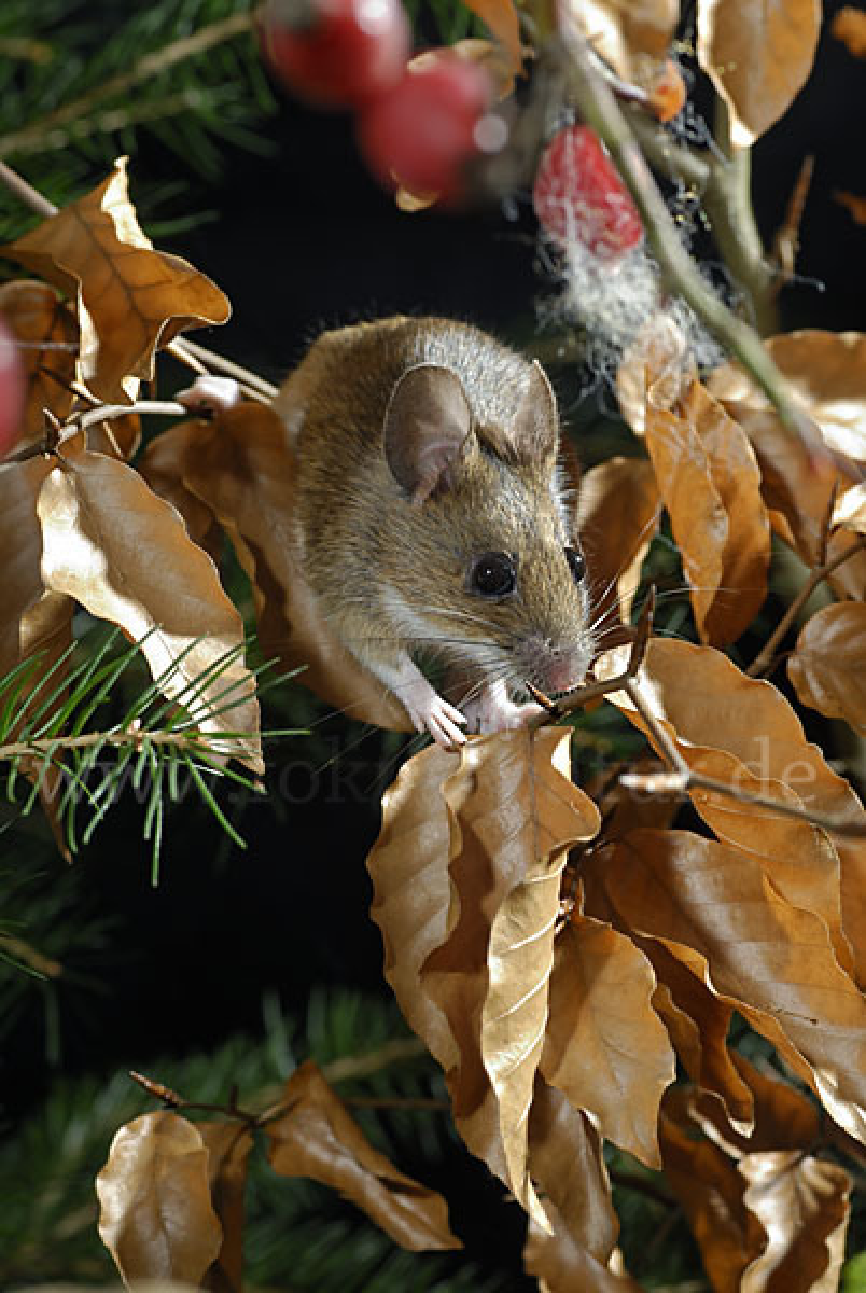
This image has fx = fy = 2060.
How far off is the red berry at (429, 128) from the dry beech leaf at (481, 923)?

10.5 cm

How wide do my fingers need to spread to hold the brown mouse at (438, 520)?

3.8 cm

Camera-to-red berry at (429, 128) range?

27.1 cm

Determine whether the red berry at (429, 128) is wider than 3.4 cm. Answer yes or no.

no

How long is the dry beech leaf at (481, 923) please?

5.7 cm

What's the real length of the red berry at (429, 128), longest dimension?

2.0 cm

